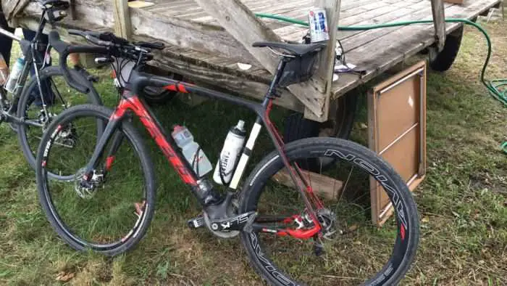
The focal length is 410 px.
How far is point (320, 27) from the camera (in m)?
2.08
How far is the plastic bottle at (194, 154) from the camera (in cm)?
265.0
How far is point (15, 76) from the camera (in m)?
3.71
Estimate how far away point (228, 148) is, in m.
2.48
